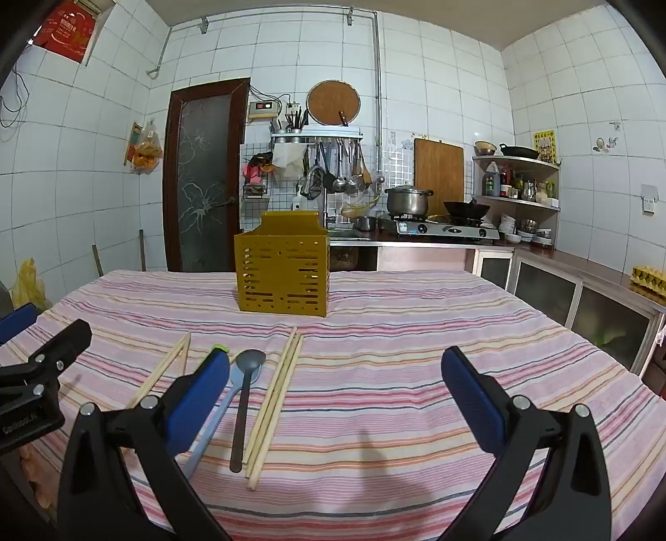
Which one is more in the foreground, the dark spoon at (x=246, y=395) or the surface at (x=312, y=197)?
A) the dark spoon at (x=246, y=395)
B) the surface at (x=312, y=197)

A

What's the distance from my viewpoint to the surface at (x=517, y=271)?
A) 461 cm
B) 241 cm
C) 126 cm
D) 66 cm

C

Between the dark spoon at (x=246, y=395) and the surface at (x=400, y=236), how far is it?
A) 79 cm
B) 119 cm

B

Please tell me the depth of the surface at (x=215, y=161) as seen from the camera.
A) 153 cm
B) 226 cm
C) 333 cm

A

